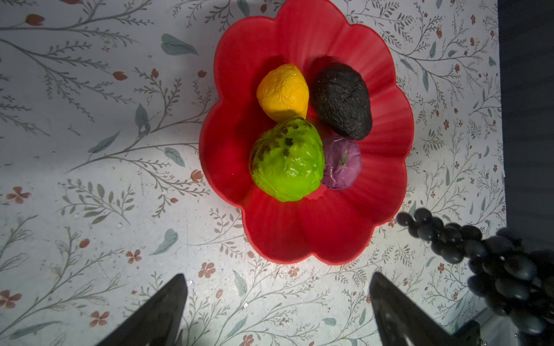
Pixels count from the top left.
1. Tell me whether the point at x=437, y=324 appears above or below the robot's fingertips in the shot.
below
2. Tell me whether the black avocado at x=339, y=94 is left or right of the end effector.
right
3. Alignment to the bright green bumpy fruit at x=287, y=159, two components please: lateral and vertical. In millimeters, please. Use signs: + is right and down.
[+10, -25]
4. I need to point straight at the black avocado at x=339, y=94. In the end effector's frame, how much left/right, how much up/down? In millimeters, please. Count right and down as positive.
[+67, -65]
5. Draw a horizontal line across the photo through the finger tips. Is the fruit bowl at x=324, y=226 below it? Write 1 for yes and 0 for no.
0
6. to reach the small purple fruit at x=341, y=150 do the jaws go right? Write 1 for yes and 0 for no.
1
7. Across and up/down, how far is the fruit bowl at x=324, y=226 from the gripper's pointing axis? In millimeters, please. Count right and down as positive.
[+58, +70]
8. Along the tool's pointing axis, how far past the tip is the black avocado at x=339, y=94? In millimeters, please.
154
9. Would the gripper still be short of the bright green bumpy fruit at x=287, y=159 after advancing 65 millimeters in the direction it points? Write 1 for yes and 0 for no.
1
